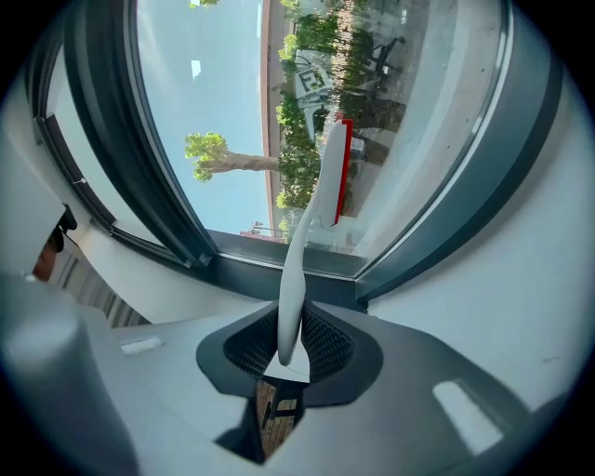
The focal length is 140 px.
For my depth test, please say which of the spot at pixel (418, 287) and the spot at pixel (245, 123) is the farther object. the spot at pixel (418, 287)
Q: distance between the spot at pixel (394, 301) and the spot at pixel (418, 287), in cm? 10.0 cm
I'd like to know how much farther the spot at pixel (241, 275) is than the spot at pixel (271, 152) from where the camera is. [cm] 26.5 cm
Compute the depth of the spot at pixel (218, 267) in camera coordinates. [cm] 50.4 cm
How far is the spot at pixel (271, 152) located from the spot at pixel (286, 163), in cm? 3.3 cm
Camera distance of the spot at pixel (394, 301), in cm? 32.2 cm
